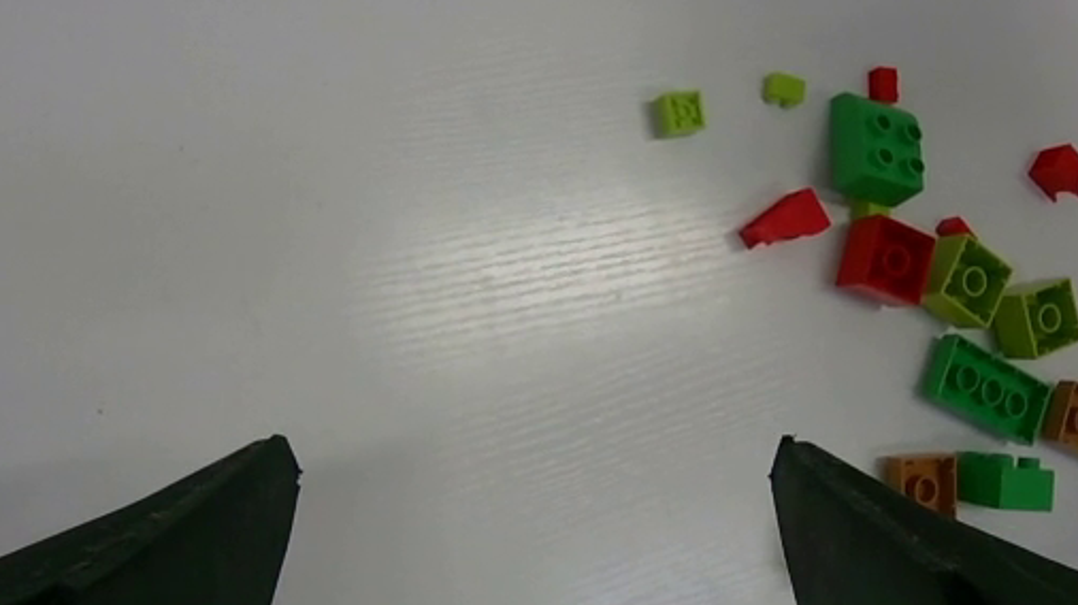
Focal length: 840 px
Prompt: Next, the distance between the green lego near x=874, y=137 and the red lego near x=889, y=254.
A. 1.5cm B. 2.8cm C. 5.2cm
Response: C

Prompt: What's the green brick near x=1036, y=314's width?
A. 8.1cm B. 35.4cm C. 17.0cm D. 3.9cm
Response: D

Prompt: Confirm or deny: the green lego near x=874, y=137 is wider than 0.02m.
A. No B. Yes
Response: B

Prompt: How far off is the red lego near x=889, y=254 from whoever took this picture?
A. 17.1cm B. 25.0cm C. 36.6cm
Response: C

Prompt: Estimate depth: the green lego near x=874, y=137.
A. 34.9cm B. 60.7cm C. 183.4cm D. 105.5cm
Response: A

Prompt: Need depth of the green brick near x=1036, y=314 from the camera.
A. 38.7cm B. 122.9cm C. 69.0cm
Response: A

